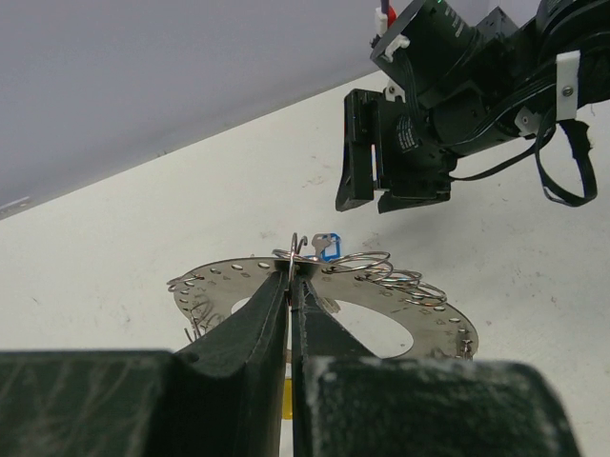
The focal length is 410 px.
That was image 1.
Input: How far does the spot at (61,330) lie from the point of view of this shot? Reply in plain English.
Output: The range from the camera to the spot at (61,330) is 47.3 centimetres.
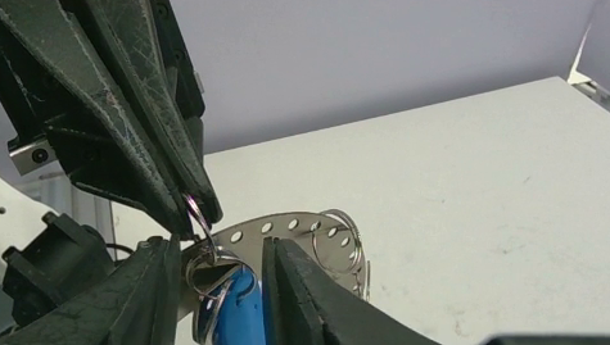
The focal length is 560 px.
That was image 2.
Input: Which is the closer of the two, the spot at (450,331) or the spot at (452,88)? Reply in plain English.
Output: From the camera's viewpoint, the closer of the spot at (450,331) and the spot at (452,88) is the spot at (450,331).
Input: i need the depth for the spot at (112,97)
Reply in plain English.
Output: The spot at (112,97) sits 15.2 centimetres from the camera.
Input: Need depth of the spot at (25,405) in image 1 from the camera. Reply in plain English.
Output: The distance between the lens and the spot at (25,405) in image 1 is 3.1 centimetres.
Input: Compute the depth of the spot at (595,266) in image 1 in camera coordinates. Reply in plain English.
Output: The z-distance from the camera to the spot at (595,266) in image 1 is 45.9 centimetres.
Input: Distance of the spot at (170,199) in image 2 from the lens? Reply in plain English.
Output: The image puts the spot at (170,199) in image 2 at a depth of 14.9 centimetres.
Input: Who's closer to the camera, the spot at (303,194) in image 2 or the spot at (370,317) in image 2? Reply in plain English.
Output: Of the spot at (303,194) in image 2 and the spot at (370,317) in image 2, the lower depth value goes to the spot at (370,317) in image 2.
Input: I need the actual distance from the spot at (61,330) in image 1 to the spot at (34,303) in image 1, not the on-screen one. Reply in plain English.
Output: distance from the spot at (61,330) in image 1 to the spot at (34,303) in image 1 is roughly 6.5 centimetres
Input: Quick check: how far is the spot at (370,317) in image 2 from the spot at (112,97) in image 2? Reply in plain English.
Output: The segment joining the spot at (370,317) in image 2 and the spot at (112,97) in image 2 has a length of 9.9 centimetres.
